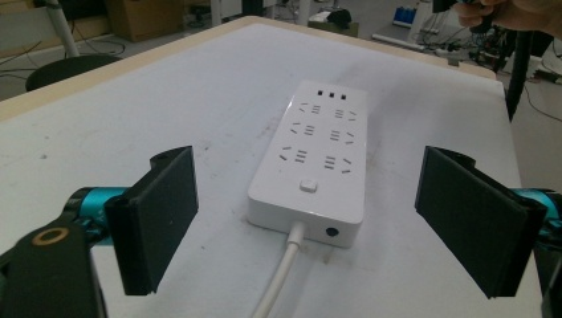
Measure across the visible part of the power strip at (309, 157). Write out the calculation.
Real span ≈ 8.4 cm
Edges: (269, 147), (364, 172)
Span in pixels = √((364 - 269)² + (172 - 147)²) = 98 px
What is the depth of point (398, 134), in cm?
34.4
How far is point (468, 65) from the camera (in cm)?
56.1
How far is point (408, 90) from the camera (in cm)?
44.2
